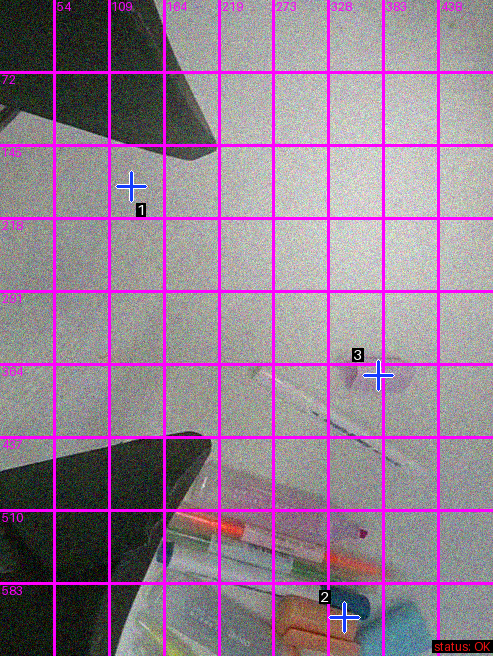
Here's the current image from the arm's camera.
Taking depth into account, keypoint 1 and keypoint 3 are 20 cm apart.
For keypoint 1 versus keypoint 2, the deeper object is keypoint 1.
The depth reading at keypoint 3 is 30 cm.
